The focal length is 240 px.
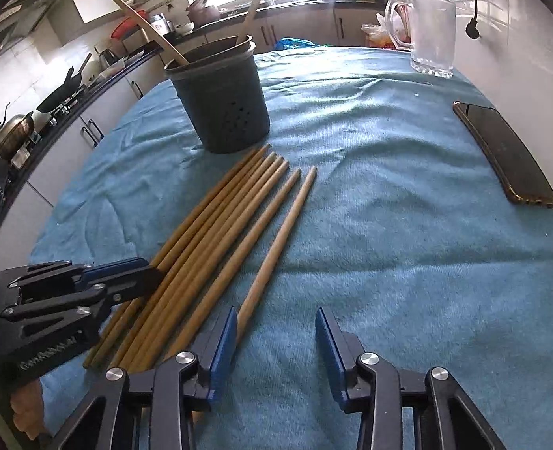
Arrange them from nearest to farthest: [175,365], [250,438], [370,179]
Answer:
[175,365]
[250,438]
[370,179]

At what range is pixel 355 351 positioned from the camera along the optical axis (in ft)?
0.26

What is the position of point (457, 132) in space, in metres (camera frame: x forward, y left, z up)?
(0.193, -0.192, 0.105)

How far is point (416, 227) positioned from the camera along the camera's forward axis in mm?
143

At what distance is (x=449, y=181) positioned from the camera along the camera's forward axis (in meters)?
0.16

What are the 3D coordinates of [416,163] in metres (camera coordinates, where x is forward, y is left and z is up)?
(0.176, -0.118, 0.055)

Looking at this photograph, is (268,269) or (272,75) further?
(272,75)

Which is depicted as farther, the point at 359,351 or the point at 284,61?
the point at 284,61

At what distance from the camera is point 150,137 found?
30.6 centimetres

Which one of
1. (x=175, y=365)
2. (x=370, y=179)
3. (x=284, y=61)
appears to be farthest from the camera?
(x=284, y=61)

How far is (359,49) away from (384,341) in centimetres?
52.2

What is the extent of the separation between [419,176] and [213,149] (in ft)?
0.62

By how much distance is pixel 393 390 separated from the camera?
55mm

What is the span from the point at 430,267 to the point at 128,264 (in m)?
0.20

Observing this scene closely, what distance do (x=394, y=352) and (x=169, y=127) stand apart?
0.36 metres

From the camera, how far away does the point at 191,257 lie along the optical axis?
0.16 meters

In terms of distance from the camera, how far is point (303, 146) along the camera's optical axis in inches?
8.38

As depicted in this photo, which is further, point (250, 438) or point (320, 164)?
point (320, 164)

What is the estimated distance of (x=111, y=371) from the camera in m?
0.06

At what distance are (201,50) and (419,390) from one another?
296mm

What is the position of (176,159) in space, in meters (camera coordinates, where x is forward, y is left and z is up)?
(0.248, 0.111, 0.076)

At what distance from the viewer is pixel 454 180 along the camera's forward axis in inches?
6.26

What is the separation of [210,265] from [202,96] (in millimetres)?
138
